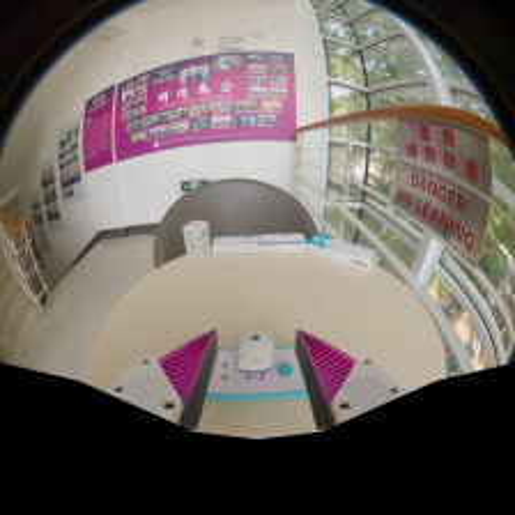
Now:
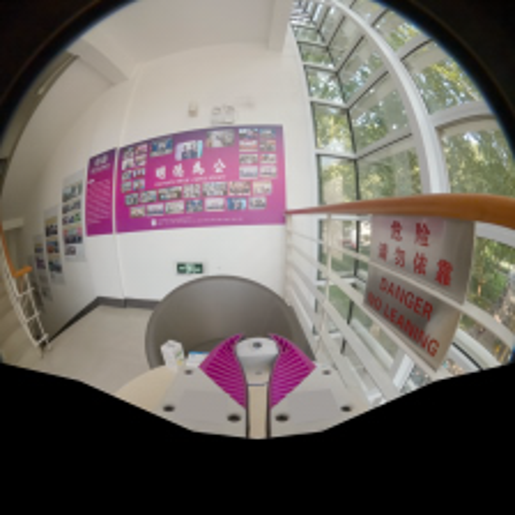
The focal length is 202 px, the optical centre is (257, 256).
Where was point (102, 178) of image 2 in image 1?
[100, 114]
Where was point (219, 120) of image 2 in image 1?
[226, 47]
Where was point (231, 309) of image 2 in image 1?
[246, 212]
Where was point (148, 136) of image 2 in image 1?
[149, 68]
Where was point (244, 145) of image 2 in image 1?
[253, 68]
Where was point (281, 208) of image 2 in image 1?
[291, 125]
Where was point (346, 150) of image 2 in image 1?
[357, 84]
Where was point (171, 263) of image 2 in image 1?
[175, 182]
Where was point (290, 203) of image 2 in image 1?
[301, 122]
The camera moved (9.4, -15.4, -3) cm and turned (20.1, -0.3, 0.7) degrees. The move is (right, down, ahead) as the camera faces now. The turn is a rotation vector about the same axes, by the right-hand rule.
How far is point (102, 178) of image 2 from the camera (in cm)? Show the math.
Match in image 1: (100, 114)
Lens distortion: too large to triangulate
Depth by eye ≈ 195.6 cm
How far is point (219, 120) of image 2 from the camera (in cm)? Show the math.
Match in image 1: (226, 47)
Lens distortion: too large to triangulate
Depth by eye ≈ 194.5 cm
